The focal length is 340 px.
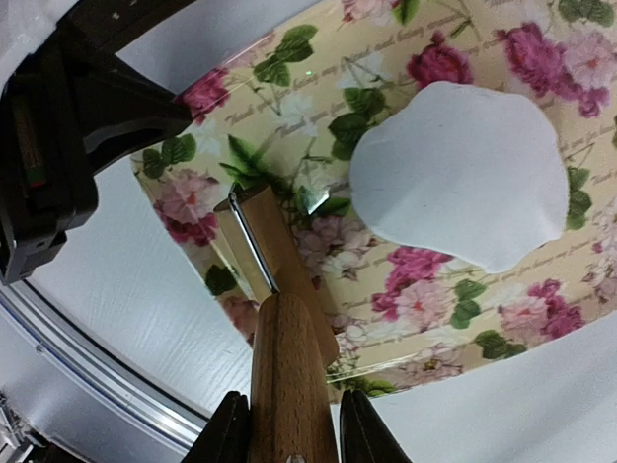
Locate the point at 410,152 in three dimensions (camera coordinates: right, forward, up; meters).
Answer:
(0.045, 0.142, 0.035)

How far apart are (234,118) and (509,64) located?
13.1 cm

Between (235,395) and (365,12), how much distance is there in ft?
0.493

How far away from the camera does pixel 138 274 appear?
0.216 meters

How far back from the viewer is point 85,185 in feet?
0.262

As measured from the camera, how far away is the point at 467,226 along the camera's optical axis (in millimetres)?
154

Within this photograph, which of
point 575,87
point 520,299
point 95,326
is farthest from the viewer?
point 95,326

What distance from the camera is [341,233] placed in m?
0.171

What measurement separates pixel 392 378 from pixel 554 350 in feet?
0.390

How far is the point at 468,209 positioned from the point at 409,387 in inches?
4.76

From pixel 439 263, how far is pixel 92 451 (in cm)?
64.9

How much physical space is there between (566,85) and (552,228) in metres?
0.072

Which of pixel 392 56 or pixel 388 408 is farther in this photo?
pixel 388 408

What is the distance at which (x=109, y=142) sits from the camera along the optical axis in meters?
0.129

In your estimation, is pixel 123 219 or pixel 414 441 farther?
pixel 414 441

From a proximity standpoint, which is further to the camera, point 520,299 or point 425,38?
point 520,299

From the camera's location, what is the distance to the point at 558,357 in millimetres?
187

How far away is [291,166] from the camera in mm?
160

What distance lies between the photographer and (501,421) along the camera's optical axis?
0.736 feet

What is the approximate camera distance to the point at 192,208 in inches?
7.15

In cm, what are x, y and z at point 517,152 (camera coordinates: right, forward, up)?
(9.6, 13.3, 3.6)

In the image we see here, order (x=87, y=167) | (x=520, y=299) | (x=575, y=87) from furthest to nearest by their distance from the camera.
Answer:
1. (x=520, y=299)
2. (x=575, y=87)
3. (x=87, y=167)

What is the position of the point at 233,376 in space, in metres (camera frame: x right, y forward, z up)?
(-0.058, 0.246, -0.114)
